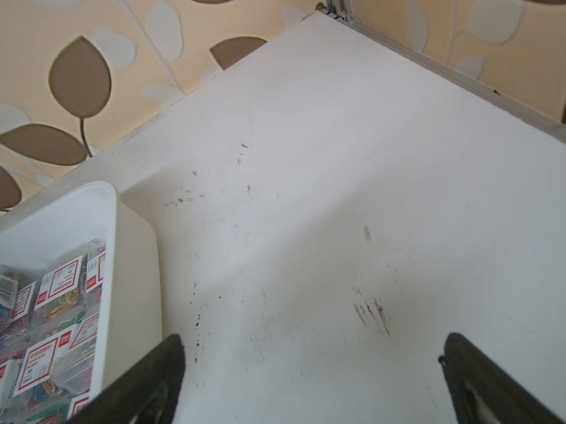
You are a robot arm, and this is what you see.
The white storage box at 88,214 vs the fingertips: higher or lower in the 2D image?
Higher
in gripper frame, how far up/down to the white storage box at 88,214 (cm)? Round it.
Down 5 cm
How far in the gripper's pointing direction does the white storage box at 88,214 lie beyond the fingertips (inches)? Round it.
Approximately 7 in
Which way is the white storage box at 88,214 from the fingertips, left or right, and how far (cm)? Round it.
Left 25 cm
